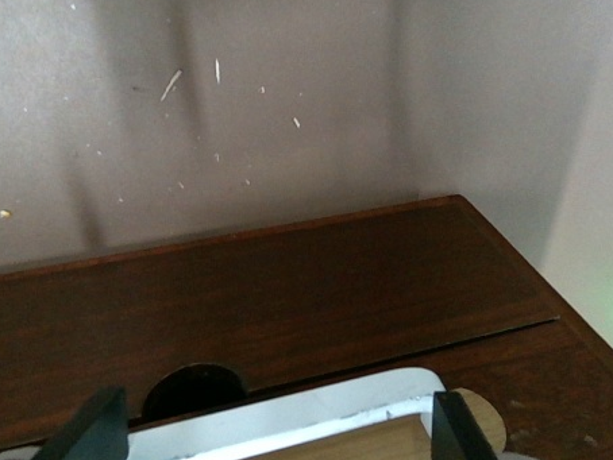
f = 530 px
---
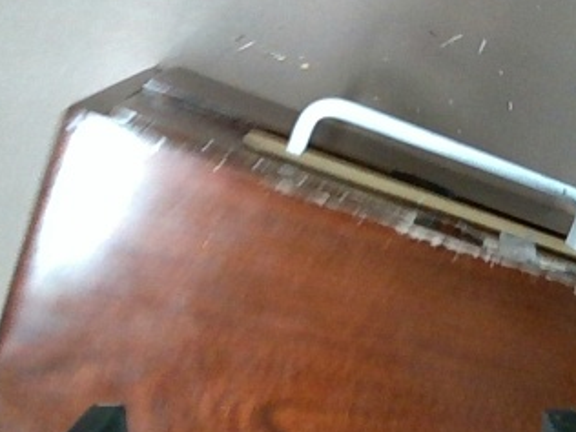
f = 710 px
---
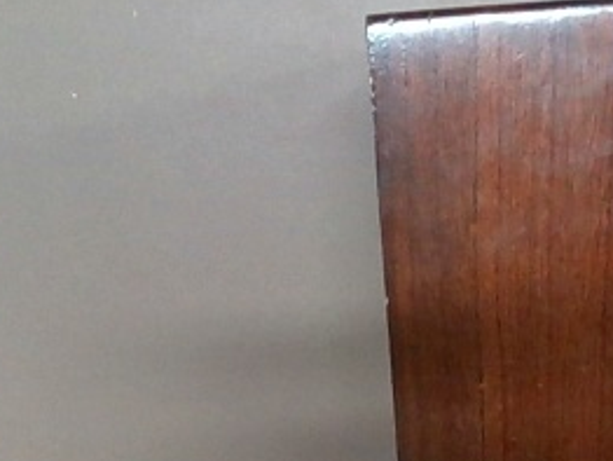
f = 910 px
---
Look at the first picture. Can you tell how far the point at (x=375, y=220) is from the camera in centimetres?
Its depth is about 30.1 cm.
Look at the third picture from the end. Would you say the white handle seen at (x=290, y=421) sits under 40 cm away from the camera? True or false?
true
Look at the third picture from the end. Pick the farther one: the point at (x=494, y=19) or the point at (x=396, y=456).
The point at (x=494, y=19) lies farther out.
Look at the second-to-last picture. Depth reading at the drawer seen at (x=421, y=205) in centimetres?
Roughly 33.6 cm.
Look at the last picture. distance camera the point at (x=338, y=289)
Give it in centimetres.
Maybe 58.5 cm.
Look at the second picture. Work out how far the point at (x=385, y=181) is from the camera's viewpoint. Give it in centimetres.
Looks like 35.4 cm.
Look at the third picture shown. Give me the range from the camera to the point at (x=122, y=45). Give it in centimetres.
Around 58.3 cm.
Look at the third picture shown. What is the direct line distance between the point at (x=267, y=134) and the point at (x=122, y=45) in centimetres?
About 10.5 cm, straight-line.
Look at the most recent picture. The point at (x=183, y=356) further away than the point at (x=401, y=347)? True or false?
true
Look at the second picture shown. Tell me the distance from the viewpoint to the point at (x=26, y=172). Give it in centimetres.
The point at (x=26, y=172) sits about 50.1 cm away.
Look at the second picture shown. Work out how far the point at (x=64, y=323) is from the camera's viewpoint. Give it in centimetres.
Estimated at 30.7 cm.
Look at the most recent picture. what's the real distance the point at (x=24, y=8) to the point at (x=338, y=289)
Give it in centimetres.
My estimate is 26.3 cm.
